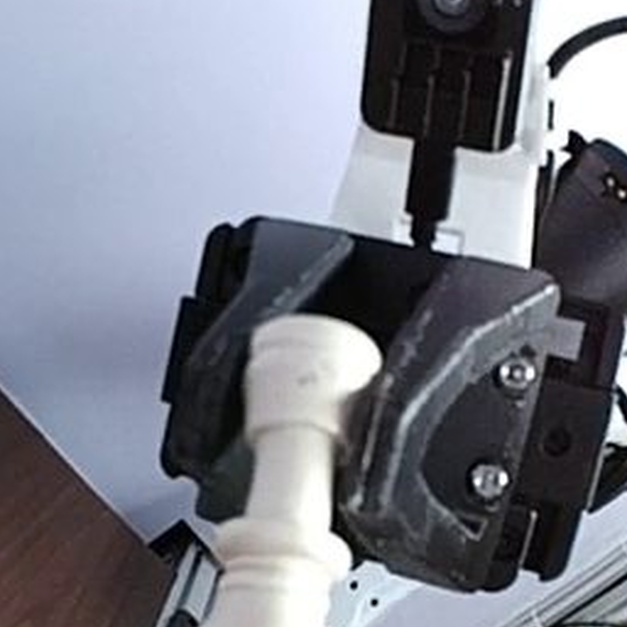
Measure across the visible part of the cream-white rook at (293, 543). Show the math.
Real size ≈ 1.5 cm
Opposite edges: (216, 532), (349, 551)
Size in pixels = √((349 - 216)² + (551 - 532)²) = 134 px
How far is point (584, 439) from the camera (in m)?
0.163
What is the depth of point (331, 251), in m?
0.156
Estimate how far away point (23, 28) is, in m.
0.709
